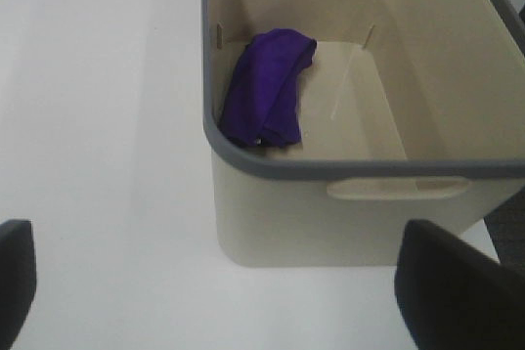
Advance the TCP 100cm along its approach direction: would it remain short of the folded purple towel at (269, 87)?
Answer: no
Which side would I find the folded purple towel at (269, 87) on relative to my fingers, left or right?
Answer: right
